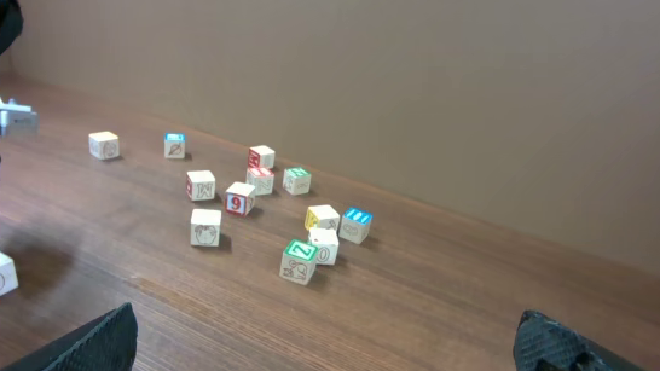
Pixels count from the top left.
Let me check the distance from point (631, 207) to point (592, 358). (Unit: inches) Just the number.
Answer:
23.2
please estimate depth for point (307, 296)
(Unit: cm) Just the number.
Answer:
38.0
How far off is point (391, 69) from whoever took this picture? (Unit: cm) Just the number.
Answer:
58.0
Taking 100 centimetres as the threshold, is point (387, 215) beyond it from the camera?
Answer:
no
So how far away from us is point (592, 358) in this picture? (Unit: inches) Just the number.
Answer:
2.7
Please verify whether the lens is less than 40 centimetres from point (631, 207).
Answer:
no
